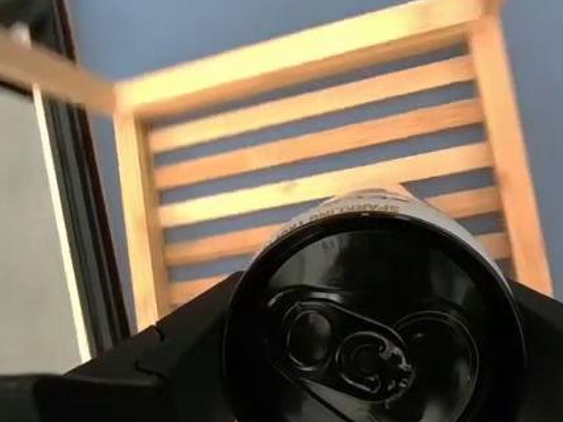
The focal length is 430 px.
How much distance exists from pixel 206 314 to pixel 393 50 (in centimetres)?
21.9

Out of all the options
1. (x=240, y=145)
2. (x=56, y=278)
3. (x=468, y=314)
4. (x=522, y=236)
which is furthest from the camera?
(x=56, y=278)

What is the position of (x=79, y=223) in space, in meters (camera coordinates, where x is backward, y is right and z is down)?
(-0.319, -0.142, 0.009)

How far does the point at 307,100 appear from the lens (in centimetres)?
27.6

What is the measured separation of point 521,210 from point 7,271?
1.52 m

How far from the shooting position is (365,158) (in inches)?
10.32

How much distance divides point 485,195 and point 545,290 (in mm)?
60

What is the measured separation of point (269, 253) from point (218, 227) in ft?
0.70

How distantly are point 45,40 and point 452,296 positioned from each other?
369mm

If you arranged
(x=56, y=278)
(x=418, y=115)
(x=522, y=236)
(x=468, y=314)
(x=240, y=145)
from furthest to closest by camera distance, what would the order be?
1. (x=56, y=278)
2. (x=240, y=145)
3. (x=418, y=115)
4. (x=522, y=236)
5. (x=468, y=314)

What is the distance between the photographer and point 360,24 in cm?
24.6

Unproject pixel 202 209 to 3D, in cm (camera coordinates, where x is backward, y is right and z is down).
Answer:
(-29.7, -5.2, -0.1)

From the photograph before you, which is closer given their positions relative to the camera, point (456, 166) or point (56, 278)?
point (456, 166)

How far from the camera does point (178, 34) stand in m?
0.32

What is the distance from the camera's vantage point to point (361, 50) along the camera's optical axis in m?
0.25

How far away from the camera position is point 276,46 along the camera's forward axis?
10.34 inches

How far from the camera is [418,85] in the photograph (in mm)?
253

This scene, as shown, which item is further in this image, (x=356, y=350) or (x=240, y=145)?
(x=240, y=145)

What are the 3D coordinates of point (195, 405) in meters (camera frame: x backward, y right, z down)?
(-0.070, -0.014, 0.031)

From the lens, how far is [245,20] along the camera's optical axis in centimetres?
30.4

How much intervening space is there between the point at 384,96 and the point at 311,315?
0.689 ft

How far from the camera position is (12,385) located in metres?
0.04

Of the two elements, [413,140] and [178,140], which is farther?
[178,140]
